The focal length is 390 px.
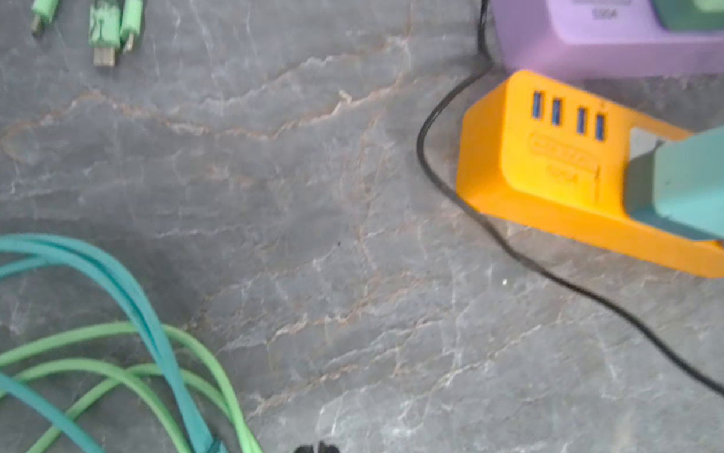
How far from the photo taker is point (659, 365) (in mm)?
209

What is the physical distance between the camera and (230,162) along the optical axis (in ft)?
0.504

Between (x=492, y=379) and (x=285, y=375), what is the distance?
91 millimetres

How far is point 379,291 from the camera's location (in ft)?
0.544

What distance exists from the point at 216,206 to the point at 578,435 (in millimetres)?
185

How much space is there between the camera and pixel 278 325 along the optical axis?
0.489 feet

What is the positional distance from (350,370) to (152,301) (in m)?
0.080

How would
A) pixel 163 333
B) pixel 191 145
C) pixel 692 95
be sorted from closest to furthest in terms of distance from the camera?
pixel 163 333, pixel 191 145, pixel 692 95

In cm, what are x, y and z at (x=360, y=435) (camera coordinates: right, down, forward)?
(-0.2, 7.7, 15.2)

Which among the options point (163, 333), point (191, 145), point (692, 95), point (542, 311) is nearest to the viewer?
point (163, 333)

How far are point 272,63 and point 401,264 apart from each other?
98 mm

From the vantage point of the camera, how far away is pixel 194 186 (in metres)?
0.147

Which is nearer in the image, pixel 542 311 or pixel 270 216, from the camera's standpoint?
pixel 270 216

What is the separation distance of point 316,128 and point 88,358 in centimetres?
12.0

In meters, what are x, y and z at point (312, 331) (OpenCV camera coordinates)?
(-0.021, 0.039, 0.153)

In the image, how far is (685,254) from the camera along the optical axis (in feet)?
0.655

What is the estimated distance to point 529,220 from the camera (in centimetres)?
18.9

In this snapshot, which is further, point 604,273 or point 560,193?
point 604,273

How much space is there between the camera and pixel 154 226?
0.139m

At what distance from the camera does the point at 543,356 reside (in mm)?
187

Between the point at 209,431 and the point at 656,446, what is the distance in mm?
206

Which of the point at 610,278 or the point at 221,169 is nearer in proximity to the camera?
the point at 221,169

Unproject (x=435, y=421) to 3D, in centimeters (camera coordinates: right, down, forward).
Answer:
(2.9, 7.6, 16.4)
